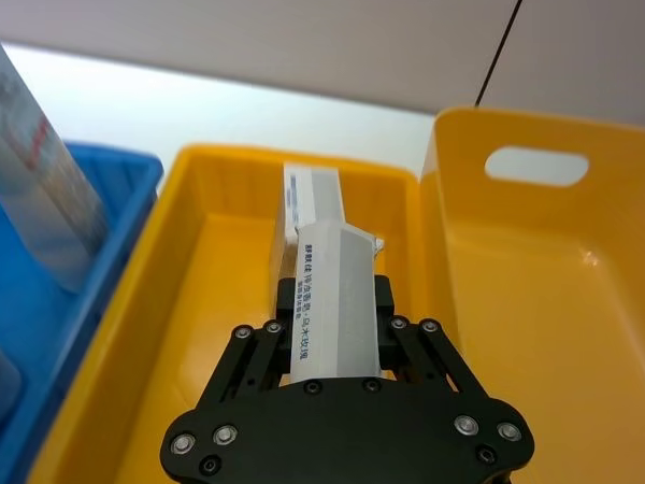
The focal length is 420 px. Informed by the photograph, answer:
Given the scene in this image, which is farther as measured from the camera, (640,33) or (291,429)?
(640,33)

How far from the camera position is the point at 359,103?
1.650ft

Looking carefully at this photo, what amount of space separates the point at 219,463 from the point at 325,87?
45.7cm

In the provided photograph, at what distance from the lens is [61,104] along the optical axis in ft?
1.446

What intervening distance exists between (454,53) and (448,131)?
18.5 centimetres

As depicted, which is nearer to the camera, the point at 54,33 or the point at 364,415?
the point at 364,415

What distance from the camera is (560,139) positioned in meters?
0.314

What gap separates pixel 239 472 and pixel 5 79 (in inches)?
7.96

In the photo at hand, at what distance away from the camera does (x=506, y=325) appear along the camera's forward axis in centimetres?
32.9

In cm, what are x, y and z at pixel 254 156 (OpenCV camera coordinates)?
(-5.0, -6.3, 30.9)

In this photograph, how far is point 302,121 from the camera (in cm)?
46.0

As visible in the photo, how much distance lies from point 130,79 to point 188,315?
0.324 m

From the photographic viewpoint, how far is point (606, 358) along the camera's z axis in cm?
32.1

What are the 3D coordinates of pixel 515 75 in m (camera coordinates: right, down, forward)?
(0.208, -0.179, 0.452)

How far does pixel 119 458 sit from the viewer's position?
23.5 centimetres

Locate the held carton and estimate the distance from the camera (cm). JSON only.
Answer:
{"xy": [331, 265], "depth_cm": 14.9}

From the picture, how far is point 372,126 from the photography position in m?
0.469
